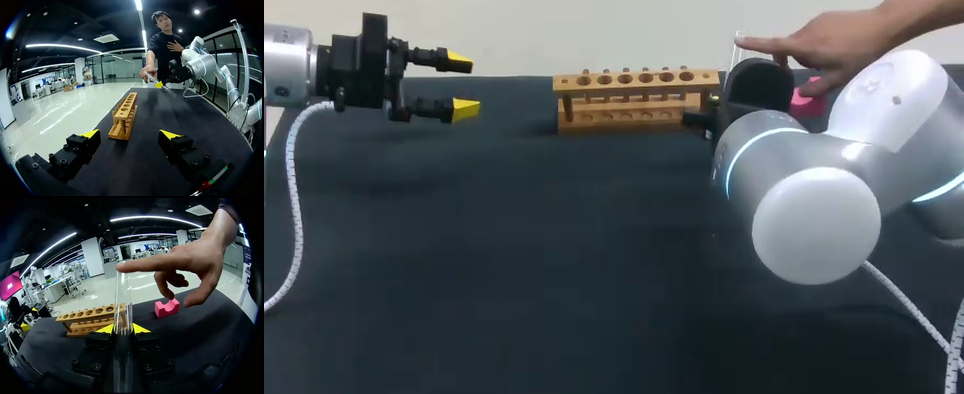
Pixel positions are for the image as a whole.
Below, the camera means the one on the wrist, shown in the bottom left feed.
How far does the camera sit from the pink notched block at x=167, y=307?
0.26 m
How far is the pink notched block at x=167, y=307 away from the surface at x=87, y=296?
2.69 m
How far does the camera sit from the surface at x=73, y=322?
0.30 m
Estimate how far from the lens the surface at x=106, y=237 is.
4.62 m
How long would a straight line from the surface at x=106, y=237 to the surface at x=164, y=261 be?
5.85 m
